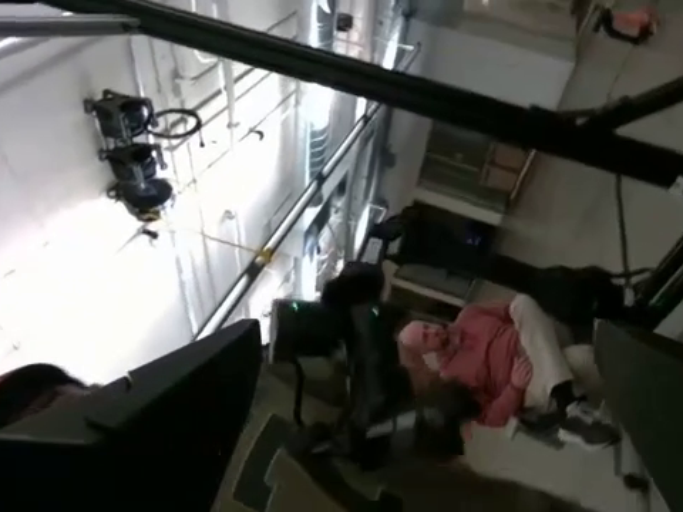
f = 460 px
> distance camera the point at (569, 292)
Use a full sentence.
The estimated depth of the point at (569, 292) from the camera is 0.67m.
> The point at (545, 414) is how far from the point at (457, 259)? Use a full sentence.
The straight-line distance between the point at (457, 259) and the point at (545, 414) is 1.50m.
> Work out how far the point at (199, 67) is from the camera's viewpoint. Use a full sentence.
By my estimate, the point at (199, 67) is 3.24m from the camera.
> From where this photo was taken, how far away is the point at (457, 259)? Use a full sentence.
The point at (457, 259) has a depth from the camera of 0.70m.
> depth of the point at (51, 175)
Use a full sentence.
The point at (51, 175) lies at roughly 2.48m from the camera.
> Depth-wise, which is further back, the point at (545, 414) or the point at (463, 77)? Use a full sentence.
Of the point at (545, 414) and the point at (463, 77), the more remote from the camera is the point at (463, 77).
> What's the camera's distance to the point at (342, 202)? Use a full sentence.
The scene depth at the point at (342, 202) is 5.31m.
